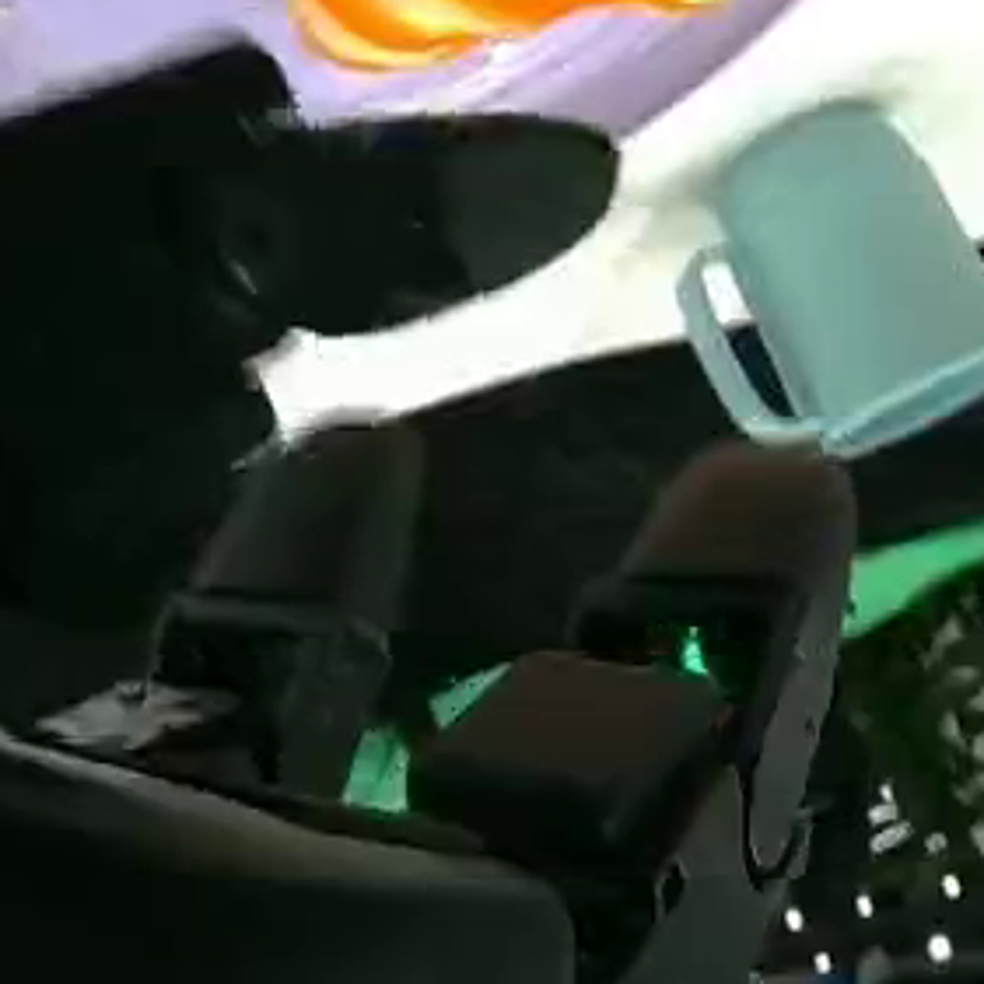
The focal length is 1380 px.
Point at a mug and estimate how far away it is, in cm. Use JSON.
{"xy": [887, 323], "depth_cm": 41.7}
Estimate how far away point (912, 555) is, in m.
1.061
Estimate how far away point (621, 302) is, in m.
0.530
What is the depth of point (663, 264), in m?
0.507
